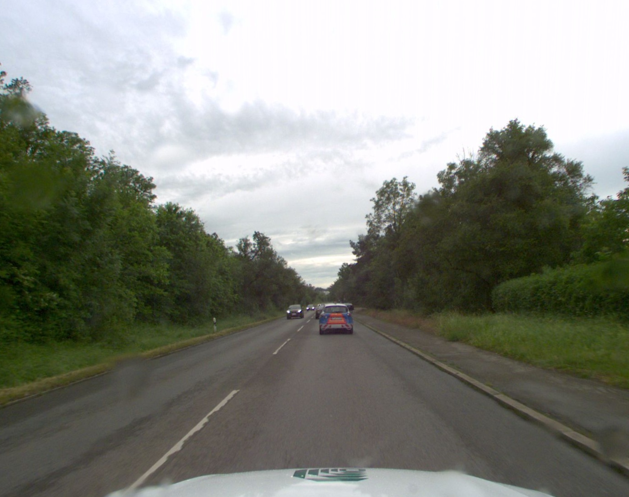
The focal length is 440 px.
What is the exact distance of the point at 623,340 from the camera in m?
8.84

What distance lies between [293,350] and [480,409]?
873 cm

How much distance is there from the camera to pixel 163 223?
106 ft

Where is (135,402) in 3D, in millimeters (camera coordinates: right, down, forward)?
(-3091, 2631, 7420)

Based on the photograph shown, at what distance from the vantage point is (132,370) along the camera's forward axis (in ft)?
39.3

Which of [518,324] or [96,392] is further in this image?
[518,324]

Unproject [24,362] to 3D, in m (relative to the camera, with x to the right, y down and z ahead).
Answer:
(-7.86, 3.07, 11.87)

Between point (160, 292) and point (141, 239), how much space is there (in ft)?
13.6

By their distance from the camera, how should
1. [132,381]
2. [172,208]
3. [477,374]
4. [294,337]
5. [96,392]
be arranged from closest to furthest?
[477,374] → [96,392] → [132,381] → [294,337] → [172,208]

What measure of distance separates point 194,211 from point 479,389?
30.5 meters

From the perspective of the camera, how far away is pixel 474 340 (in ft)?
44.5

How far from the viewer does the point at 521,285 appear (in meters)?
17.9

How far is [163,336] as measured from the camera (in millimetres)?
20808

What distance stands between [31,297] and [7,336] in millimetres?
1804

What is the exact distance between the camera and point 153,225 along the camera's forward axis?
26.6 metres

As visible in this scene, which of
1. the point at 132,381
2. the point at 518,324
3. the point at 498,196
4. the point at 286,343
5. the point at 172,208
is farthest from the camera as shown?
the point at 172,208

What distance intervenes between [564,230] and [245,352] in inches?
636

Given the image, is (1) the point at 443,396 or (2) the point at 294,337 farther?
(2) the point at 294,337

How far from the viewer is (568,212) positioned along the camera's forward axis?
70.9 feet

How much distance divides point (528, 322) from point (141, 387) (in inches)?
470

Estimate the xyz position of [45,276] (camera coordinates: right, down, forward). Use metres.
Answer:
(-9.80, 1.07, 16.28)

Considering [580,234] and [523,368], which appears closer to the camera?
[523,368]

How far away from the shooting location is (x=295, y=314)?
51068mm
